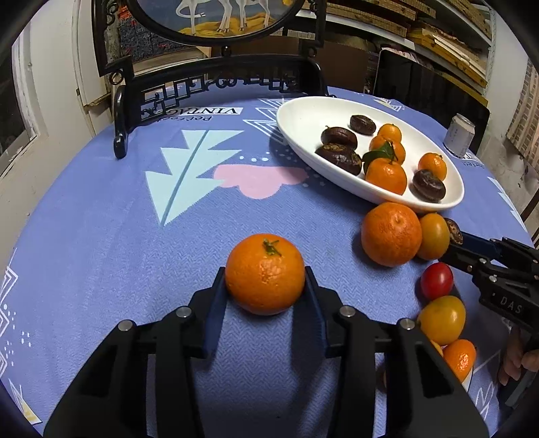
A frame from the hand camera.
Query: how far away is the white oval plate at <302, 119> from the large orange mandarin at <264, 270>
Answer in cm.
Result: It comes to 23.1 cm.
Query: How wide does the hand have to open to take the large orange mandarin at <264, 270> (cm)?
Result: Roughly 4.1 cm.
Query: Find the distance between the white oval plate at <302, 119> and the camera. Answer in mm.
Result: About 255 mm.
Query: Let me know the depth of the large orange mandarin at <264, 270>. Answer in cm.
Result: The large orange mandarin at <264, 270> sits about 9.5 cm away.
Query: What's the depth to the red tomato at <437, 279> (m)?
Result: Looks like 0.106 m.
